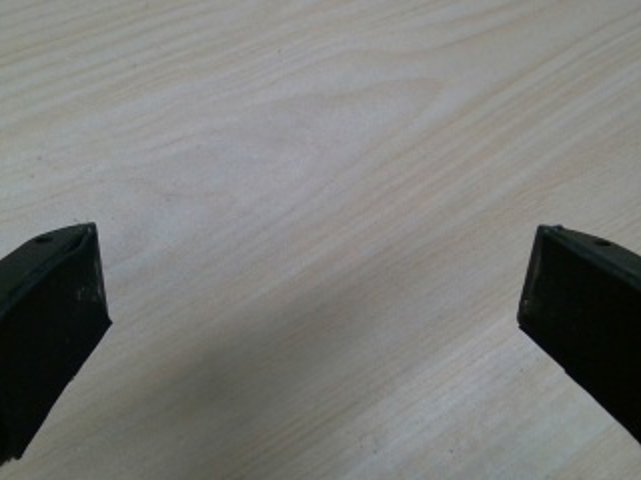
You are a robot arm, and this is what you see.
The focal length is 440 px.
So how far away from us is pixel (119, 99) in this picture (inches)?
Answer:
5.8
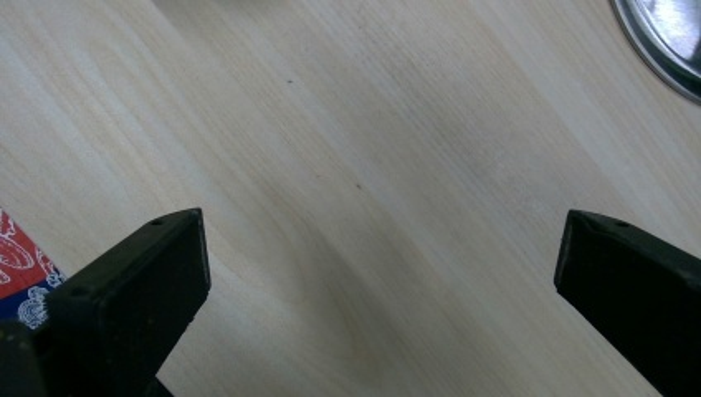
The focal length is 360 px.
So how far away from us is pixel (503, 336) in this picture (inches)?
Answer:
6.0
